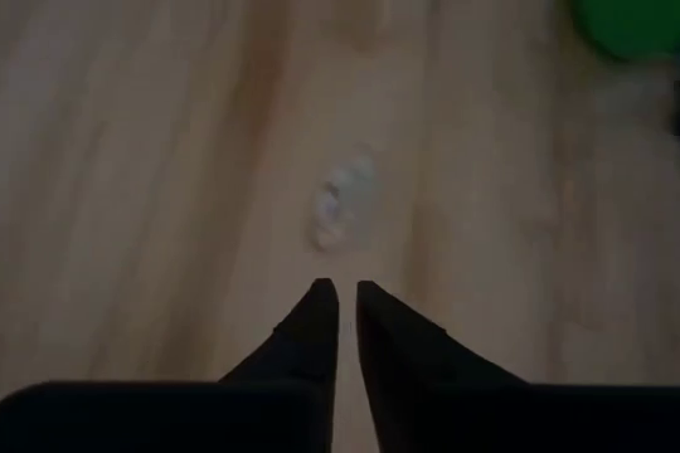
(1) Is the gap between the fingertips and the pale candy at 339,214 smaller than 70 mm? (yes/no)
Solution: No.
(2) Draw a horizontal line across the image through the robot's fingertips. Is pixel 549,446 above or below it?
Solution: Below.
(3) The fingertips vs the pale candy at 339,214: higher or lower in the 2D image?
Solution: Lower.
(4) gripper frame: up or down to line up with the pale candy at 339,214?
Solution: Down.
